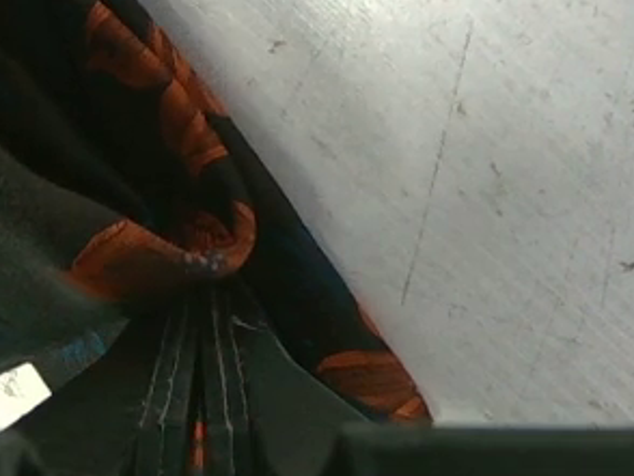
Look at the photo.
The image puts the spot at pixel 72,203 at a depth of 3.9 inches.
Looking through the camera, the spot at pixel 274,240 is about 5.4 inches away.
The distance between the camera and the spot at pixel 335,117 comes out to 5.1 inches.
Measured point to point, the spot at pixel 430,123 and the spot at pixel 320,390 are 1.9 inches apart.
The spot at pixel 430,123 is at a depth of 4.9 inches.
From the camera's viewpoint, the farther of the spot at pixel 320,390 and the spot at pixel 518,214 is the spot at pixel 518,214.
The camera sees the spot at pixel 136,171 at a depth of 5.0 inches.
